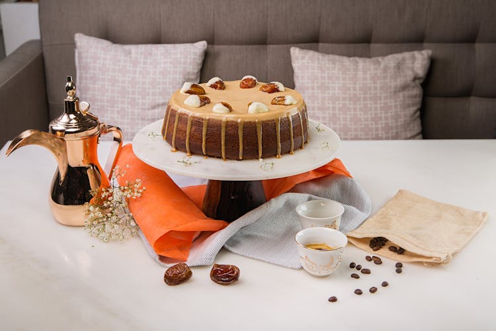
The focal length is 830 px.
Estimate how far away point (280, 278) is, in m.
1.215
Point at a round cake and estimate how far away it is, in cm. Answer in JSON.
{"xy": [236, 120], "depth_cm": 132.8}
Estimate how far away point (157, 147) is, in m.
1.389
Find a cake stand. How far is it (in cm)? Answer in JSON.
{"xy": [235, 173], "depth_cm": 128.3}
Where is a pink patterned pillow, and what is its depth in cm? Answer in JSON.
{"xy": [363, 92], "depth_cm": 213.0}
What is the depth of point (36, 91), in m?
2.262
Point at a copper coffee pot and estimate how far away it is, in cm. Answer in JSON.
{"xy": [74, 157], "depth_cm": 131.8}
